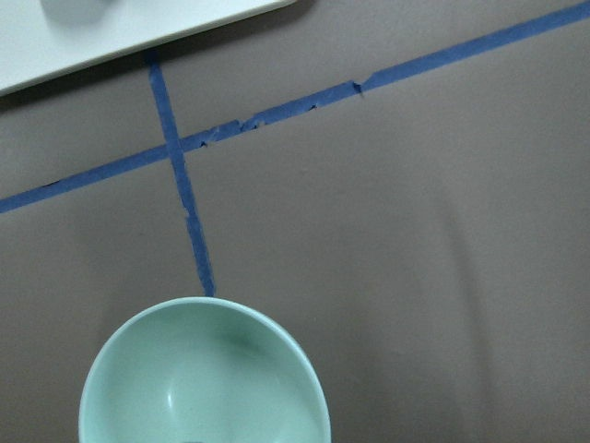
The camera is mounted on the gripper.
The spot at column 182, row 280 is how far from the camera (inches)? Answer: 11.1 inches.
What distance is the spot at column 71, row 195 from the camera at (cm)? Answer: 29.9 centimetres.
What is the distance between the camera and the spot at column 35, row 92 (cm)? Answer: 30.5 centimetres.
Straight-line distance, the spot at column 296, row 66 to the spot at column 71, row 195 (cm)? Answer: 17.9 centimetres.
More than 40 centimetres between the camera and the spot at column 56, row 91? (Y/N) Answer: N.
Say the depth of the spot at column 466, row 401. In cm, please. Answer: 24.9 centimetres.
